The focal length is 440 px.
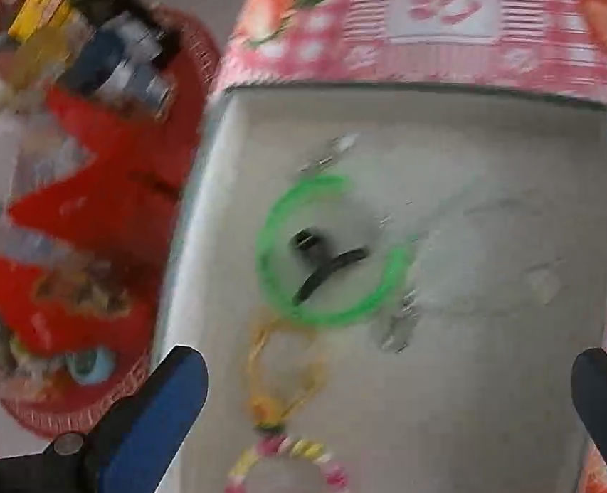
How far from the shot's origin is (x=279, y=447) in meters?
0.211

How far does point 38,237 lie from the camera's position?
0.518 metres

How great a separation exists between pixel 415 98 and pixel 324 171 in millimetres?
64

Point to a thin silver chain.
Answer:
(482,257)

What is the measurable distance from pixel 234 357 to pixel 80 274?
335 mm

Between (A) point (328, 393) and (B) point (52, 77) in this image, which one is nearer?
(A) point (328, 393)

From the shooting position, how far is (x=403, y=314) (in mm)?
206

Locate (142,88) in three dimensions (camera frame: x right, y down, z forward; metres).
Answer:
(-0.226, -0.206, 0.542)

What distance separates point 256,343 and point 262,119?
0.434 ft

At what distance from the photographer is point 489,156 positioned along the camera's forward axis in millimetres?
207

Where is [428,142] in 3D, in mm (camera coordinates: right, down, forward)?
(65, -55, 221)

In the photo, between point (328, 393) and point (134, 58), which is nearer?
point (328, 393)

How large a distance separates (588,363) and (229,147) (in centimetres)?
22.1

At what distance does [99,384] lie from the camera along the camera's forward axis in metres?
0.549

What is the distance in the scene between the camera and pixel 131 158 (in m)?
0.437

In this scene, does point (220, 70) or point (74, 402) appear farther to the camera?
point (74, 402)

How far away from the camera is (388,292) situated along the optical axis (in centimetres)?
21.0

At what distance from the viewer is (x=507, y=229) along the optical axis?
0.643 feet
